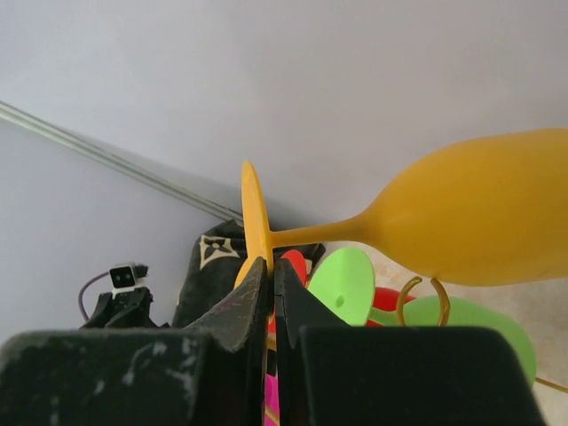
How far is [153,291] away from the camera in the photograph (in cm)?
101.1

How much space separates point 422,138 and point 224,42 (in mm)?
268

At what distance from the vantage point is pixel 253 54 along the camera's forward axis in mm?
398

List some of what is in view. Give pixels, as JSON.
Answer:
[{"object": "yellow wine glass", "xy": [479, 223]}]

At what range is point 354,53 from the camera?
0.35 m

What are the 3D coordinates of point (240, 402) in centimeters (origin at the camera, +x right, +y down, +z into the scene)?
(-0.7, 2.9, 5.3)

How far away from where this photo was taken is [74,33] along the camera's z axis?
1.567 ft

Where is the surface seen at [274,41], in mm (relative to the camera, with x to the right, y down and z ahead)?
(-10, -186, 368)

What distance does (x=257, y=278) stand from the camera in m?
0.11

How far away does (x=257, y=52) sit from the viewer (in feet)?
1.29

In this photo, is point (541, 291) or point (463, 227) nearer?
point (463, 227)

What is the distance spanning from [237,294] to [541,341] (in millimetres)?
471

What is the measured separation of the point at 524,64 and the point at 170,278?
0.97 m

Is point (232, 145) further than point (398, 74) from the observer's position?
Yes

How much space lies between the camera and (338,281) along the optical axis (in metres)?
0.24

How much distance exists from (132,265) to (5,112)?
61.6 cm

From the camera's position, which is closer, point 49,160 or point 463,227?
point 463,227

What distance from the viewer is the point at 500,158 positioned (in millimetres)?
125
